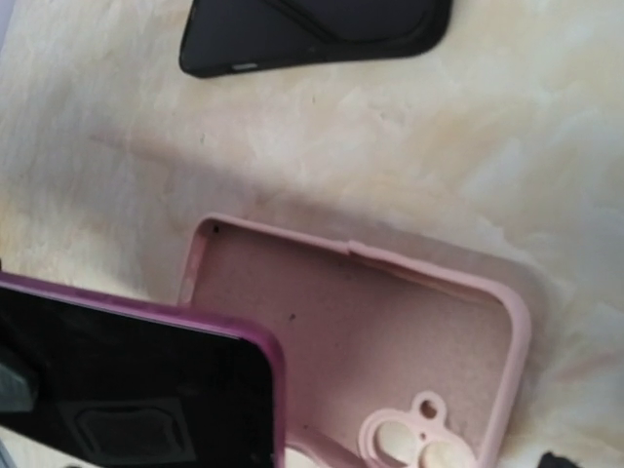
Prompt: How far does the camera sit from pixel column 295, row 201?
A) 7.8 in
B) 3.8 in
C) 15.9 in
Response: A

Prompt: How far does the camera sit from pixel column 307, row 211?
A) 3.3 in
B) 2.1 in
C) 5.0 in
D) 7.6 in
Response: D

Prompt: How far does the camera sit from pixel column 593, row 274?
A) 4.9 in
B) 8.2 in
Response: A

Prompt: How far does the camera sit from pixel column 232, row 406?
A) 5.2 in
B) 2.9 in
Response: A

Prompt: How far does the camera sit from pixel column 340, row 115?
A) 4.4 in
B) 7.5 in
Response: B

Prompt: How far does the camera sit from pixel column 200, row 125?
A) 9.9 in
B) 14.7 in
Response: A

